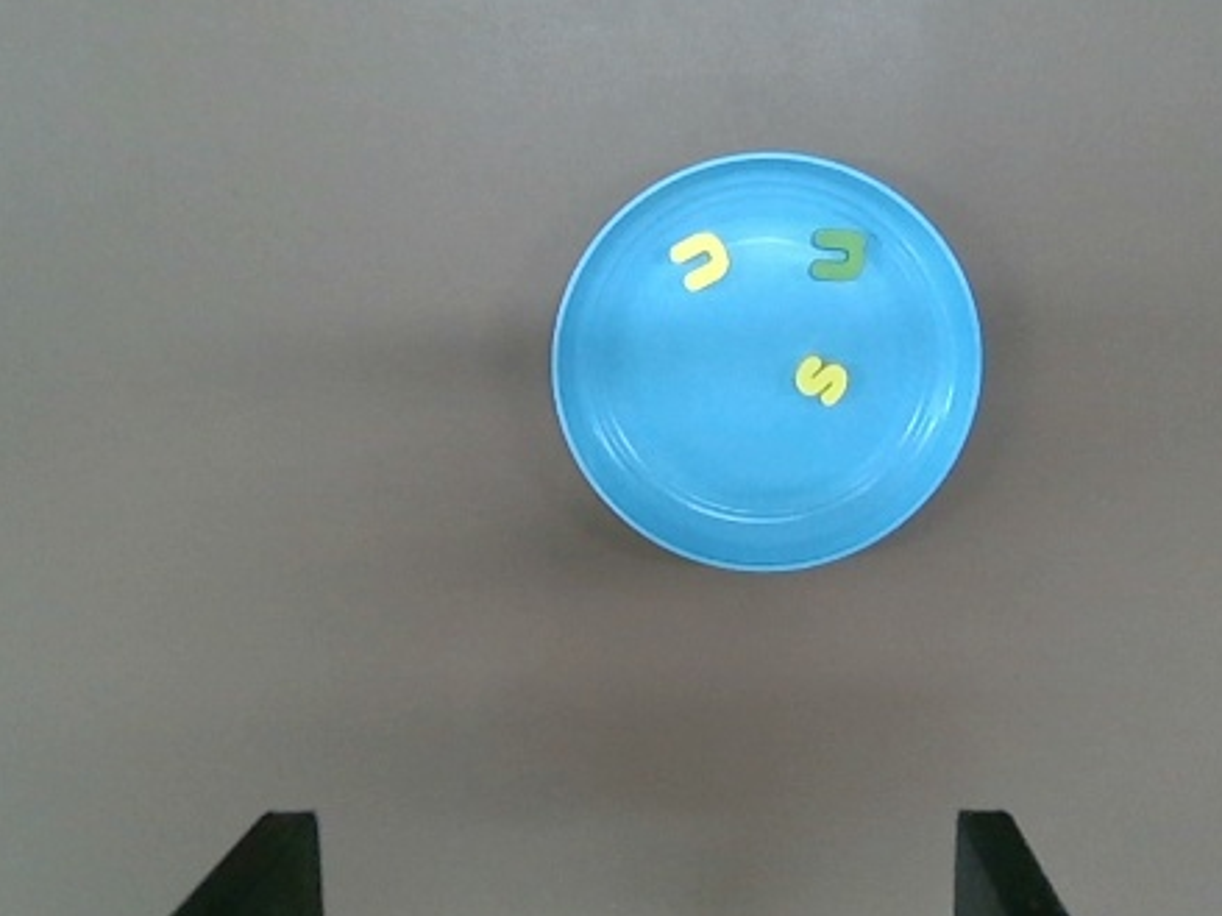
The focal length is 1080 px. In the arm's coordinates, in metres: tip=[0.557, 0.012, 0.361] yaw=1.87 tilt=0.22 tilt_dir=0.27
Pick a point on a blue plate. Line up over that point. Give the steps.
Blue plate: pixel (766, 338)
Where the gripper would land: (692, 329)
Gap right in the image ≈ 0.035 m
Gap up in the image ≈ -0.005 m
Image right, in the arm's axes = (cos(yaw), sin(yaw)) = (cos(1.87), sin(1.87)) = (-0.295, 0.956)
Image up, in the arm's axes = (-sin(yaw), cos(yaw)) = (-0.956, -0.295)
Move = gap right × image right + gap up × image up = 0.035 × (-0.295, 0.956) + (-0.005) × (-0.956, -0.295) = (-0.006, 0.035) m
Goal = tip + move = (0.557, 0.012) + (-0.006, 0.035) = (0.551, 0.047) m
Distance to move = √((-0.006)² + 0.035²) = 0.036 m
Lined up before moving (within 0.02 m)? 0.036 ≥ 0.02, so no
